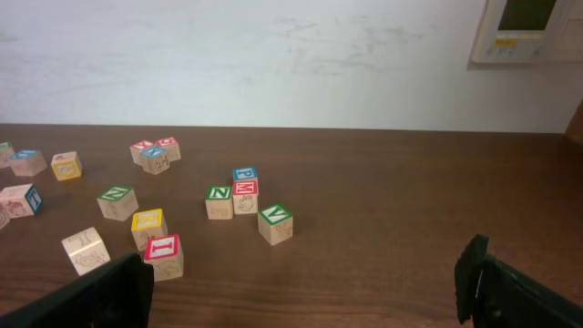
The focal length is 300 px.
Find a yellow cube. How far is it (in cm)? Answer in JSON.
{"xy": [66, 163], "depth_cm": 43.9}
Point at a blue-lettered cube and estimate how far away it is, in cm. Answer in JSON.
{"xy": [152, 156], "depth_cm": 45.2}
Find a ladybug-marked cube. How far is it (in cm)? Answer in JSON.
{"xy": [274, 217], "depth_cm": 33.0}
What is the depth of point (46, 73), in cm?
58.2
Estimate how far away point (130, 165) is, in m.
0.487
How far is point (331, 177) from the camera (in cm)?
46.1
